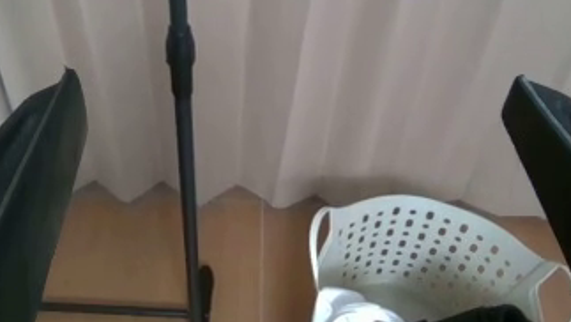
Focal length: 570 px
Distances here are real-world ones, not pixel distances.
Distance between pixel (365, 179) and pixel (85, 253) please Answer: 0.70 metres
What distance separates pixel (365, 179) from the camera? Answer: 1.41 metres
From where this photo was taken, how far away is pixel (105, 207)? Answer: 1.47 metres
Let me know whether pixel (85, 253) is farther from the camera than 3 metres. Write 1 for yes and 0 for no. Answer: 0
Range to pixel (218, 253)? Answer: 1.42 metres
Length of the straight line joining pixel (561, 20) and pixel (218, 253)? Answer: 0.90 metres
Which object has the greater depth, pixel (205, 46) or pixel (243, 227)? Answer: pixel (243, 227)
